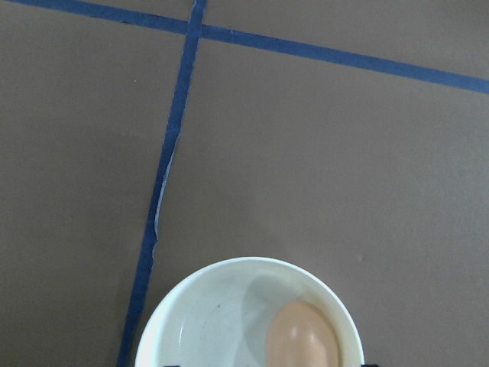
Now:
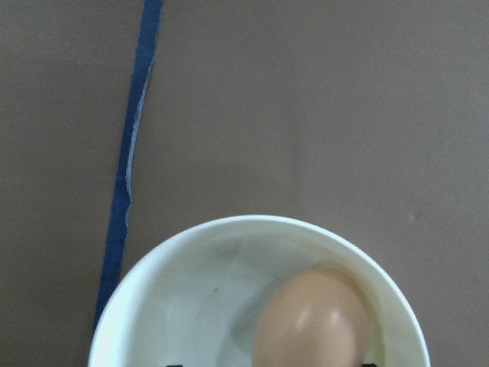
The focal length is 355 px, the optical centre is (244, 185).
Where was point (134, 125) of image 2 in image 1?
[162, 183]
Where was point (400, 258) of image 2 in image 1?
[351, 287]
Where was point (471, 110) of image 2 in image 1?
[402, 184]
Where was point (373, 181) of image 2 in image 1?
[334, 231]
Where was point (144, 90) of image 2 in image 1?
[171, 157]
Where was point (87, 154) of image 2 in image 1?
[125, 202]
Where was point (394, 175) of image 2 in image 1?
[349, 227]
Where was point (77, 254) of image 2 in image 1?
[114, 278]
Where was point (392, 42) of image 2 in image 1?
[350, 133]
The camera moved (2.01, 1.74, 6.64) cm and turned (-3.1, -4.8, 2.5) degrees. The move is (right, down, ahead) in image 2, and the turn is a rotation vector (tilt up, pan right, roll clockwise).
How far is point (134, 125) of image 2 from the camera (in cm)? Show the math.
In image 1: (162, 183)
Lens distortion: small
With the camera's turn undone = (162, 183) rotated by (3.1, 4.8, -2.5) degrees = (192, 167)
Disparity in x = 192 - 134 = 58 px
Pixels from centre = 192 - 244 = -52 px
Depth = (focal length × move right - pixels from centre × move ahead) / disparity = (355 × 2.01 - (-52) × 6.64) / 58 = (713.55 - (-345.28)) / 58 = 1058.83 / 58 = 18.3 cm
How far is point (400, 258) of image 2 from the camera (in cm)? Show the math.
In image 1: (351, 287)
Lens distortion: small
With the camera's turn undone = (351, 287) rotated by (3.1, 4.8, -2.5) degrees = (387, 264)
Disparity in x = 387 - 400 = -13 px
Pixels from centre = 387 - 244 = 143 px
Depth = (focal length × move right - pixels from centre × move ahead) / disparity = (355 × 2.01 - 143 × 6.64) / (-13) = (713.55 - 949.52) / (-13) = -235.97 / (-13) = 18.2 cm
